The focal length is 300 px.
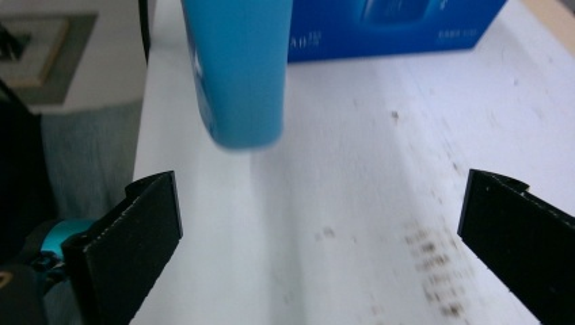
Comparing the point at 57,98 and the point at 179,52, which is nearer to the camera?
the point at 179,52

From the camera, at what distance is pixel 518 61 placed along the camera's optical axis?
0.344 meters

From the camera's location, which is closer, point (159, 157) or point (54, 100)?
point (159, 157)

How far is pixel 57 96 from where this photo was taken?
43.46 inches

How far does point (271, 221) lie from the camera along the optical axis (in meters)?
0.242

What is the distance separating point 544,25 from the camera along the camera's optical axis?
1.242 ft

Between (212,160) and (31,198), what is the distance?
17.3cm

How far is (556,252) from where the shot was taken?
65mm

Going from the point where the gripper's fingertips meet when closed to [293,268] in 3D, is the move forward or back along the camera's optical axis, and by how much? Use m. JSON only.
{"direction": "forward", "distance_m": 0.111}

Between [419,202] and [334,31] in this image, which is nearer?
[419,202]

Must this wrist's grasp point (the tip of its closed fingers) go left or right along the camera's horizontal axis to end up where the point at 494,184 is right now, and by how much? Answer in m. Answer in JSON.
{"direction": "right", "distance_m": 0.050}

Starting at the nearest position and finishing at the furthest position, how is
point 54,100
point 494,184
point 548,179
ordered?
point 494,184 → point 548,179 → point 54,100

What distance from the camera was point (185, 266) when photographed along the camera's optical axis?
22.4cm

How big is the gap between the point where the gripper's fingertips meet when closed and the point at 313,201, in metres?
0.142

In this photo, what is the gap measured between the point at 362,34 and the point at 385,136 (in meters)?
0.116

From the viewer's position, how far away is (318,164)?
0.887ft

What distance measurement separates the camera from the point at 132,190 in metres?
0.083

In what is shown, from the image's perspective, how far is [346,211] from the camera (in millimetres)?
247

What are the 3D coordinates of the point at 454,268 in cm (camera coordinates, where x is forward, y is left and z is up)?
(22.4, -12.9, -8.2)

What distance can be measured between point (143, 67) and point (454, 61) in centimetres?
118.6

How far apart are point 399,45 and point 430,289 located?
0.839 feet

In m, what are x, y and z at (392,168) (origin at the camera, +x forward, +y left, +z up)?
(0.269, -0.097, -0.005)

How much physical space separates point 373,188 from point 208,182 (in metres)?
0.146

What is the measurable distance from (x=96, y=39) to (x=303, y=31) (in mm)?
1341

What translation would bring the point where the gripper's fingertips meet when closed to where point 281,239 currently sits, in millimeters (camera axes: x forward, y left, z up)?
(123, 13, -53)

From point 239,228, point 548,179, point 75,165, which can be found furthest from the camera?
point 75,165

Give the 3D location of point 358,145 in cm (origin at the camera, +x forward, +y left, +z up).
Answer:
(28.1, -6.9, 1.6)
